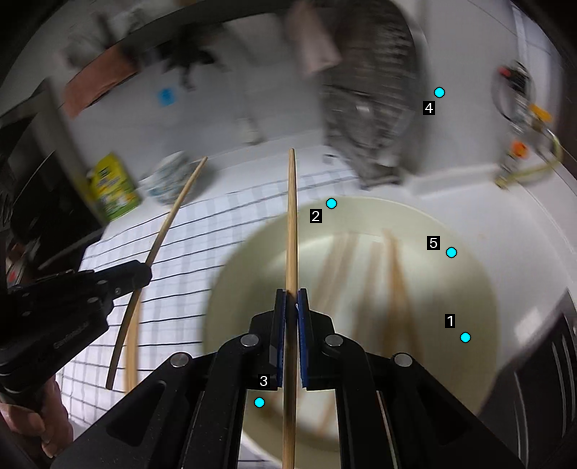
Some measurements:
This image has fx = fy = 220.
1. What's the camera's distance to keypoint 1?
17.1 centimeters
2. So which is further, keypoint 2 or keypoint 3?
Keypoint 2
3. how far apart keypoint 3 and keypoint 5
26.1 centimeters
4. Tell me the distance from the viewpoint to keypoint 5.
20.7 centimeters
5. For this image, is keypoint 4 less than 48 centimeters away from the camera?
Yep
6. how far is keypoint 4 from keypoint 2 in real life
25.7 centimeters
